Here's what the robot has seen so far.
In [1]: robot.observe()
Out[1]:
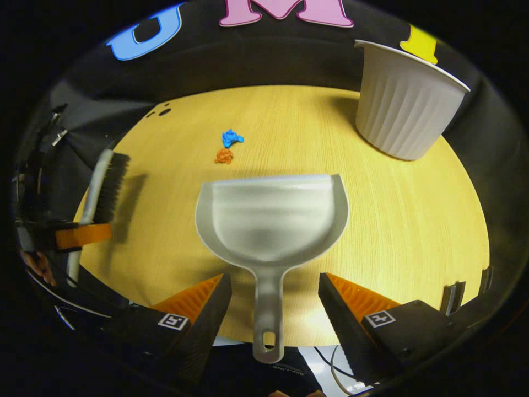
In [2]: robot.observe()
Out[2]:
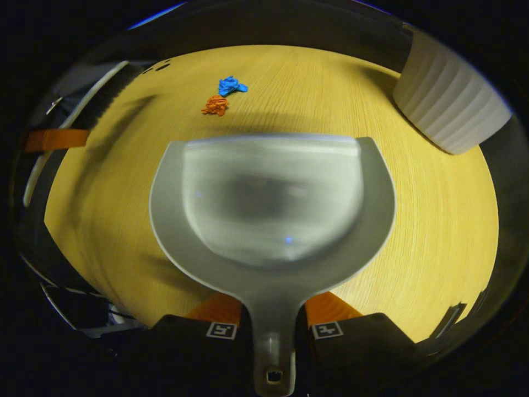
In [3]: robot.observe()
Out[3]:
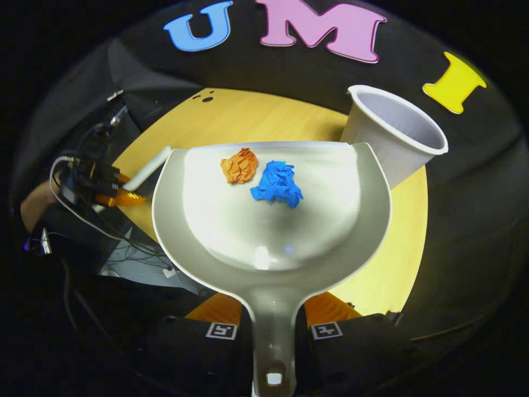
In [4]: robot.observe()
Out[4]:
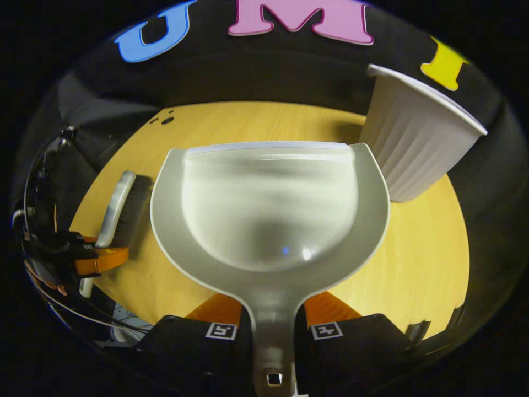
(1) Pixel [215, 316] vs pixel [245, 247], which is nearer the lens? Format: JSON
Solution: {"result": "pixel [215, 316]"}
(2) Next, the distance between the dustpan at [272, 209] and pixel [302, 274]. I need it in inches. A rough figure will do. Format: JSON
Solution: {"result_in": 3}
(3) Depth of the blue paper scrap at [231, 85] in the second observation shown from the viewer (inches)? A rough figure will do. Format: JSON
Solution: {"result_in": 8}
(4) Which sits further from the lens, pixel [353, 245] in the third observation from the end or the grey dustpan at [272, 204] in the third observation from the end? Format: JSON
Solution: {"result": "grey dustpan at [272, 204] in the third observation from the end"}
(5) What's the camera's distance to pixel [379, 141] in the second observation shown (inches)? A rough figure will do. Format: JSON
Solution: {"result_in": 7}
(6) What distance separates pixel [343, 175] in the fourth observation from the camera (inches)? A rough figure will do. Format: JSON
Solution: {"result_in": 6}
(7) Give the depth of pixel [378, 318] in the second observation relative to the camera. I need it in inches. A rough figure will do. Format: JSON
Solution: {"result_in": 2}
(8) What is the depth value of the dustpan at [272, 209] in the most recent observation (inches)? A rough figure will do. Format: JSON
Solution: {"result_in": 6}
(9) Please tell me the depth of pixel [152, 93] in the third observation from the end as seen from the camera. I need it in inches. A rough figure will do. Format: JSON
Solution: {"result_in": 9}
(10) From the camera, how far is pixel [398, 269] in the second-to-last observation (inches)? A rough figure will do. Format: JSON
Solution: {"result_in": 7}
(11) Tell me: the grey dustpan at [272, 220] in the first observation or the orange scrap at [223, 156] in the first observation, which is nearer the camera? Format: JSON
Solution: {"result": "grey dustpan"}
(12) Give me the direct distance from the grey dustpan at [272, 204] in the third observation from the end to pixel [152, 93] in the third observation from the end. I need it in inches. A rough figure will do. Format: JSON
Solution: {"result_in": 13}
